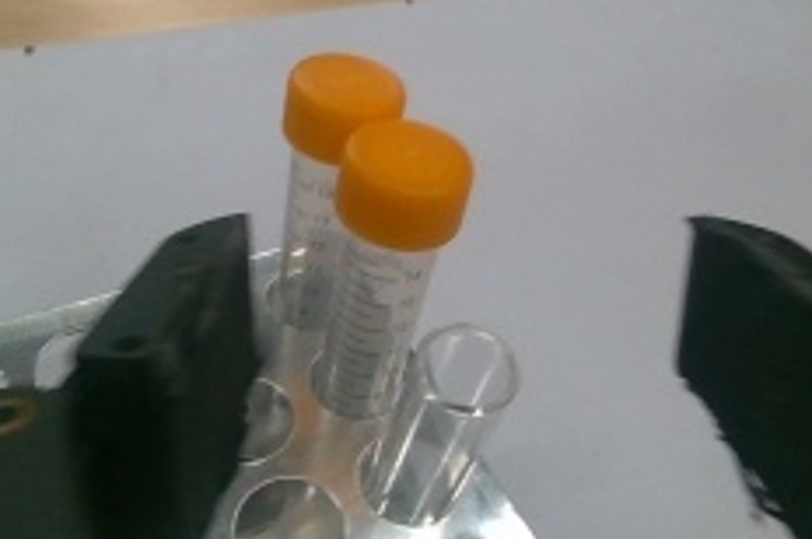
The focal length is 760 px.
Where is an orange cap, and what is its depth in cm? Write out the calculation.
Pixel: (348, 92)
Opposite edges: (288, 134), (382, 67)
Size in pixels = √((382 - 288)² + (134 - 67)²) = 115 px
True size ≈ 2.1 cm
Depth = focal length · true size / size in pixels = 760 · 2.1 / 115 = 13.9 cm
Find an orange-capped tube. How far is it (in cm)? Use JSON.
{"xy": [404, 183], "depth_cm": 11.2}
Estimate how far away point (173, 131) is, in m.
0.321
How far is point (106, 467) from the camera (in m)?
0.072
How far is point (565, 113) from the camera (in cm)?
37.0
